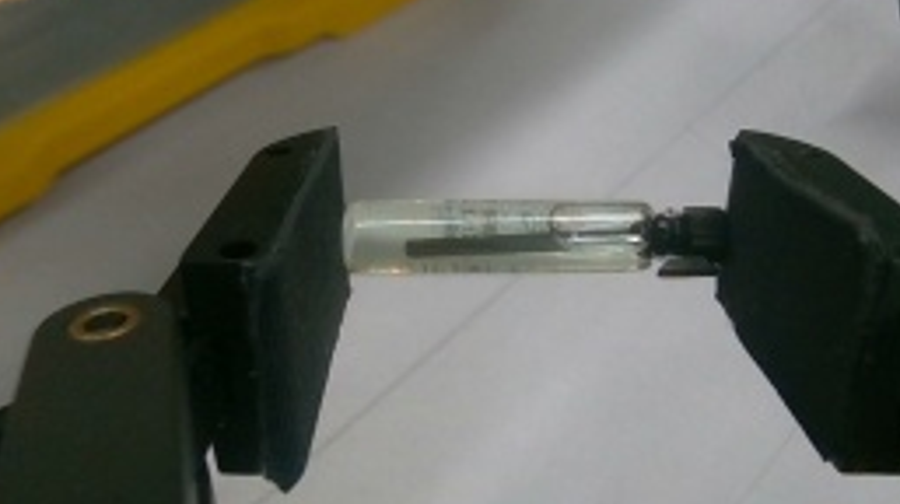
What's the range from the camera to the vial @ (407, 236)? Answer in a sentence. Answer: The camera is separated from the vial @ (407, 236) by 3.7 inches.
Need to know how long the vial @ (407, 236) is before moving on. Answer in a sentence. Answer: The longest visible dimension of the vial @ (407, 236) is 1.9 inches.
